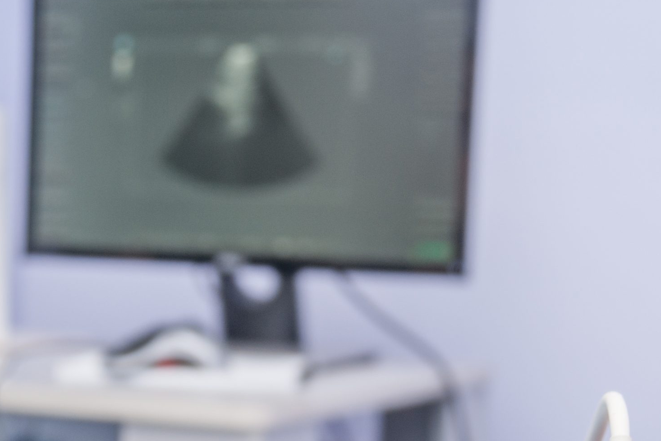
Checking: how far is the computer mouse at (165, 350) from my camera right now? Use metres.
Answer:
1.61m.
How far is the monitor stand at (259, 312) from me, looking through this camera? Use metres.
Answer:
1.81m.
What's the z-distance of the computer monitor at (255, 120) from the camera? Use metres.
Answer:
1.77m.
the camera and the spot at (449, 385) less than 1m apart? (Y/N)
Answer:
N.
